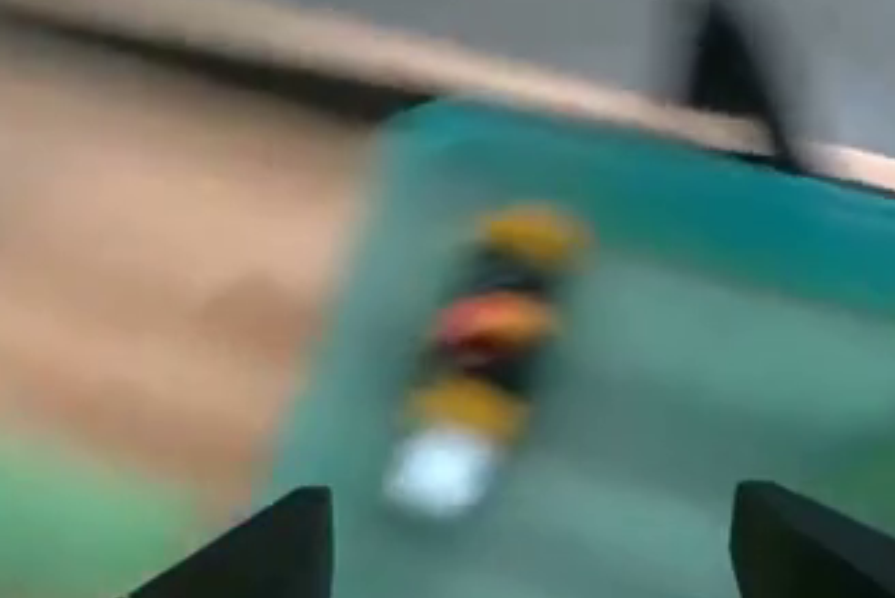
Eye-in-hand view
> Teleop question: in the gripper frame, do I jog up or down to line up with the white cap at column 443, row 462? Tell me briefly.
Shift down.
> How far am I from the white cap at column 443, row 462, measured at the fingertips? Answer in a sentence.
Measured at the fingertips, my distance to the white cap at column 443, row 462 is 17.0 centimetres.
